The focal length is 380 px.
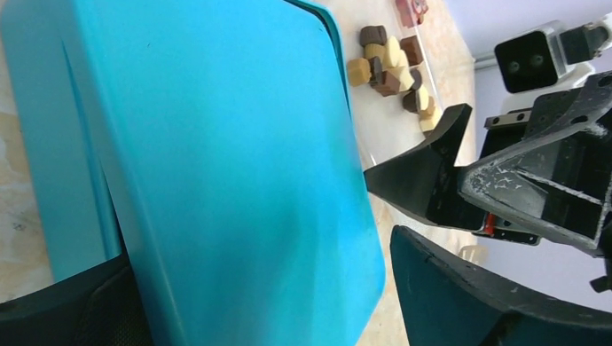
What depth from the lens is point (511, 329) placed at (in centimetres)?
7.2

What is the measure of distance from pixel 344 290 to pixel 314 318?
33 mm

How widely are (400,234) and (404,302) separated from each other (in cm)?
2.4

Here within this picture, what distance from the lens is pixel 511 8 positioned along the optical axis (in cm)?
73.2

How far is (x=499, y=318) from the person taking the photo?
75 millimetres

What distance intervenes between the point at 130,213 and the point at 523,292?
9.9cm

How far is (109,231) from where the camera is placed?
11.4 centimetres

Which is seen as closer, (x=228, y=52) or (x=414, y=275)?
(x=414, y=275)

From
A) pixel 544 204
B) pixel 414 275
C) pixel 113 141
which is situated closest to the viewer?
pixel 113 141

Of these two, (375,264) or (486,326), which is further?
(375,264)

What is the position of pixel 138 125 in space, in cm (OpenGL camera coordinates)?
(-4.8, 1.4, -10.7)

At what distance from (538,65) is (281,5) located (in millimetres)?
199

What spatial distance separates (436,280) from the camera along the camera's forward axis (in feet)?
0.34

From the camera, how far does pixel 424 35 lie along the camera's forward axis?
1.990ft

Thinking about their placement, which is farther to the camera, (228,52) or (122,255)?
(228,52)

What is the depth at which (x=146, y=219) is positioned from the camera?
0.10 m

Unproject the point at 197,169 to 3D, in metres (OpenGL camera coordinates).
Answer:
(-0.036, 0.001, -0.124)

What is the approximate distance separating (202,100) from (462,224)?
21.5cm

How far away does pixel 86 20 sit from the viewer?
0.10 m

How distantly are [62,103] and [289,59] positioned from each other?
0.11 m

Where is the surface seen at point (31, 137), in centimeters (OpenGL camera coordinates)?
(-11.0, 1.5, -14.7)

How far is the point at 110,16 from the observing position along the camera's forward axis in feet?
0.35

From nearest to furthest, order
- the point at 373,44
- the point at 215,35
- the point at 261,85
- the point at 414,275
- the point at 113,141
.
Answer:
the point at 113,141 < the point at 414,275 < the point at 215,35 < the point at 261,85 < the point at 373,44
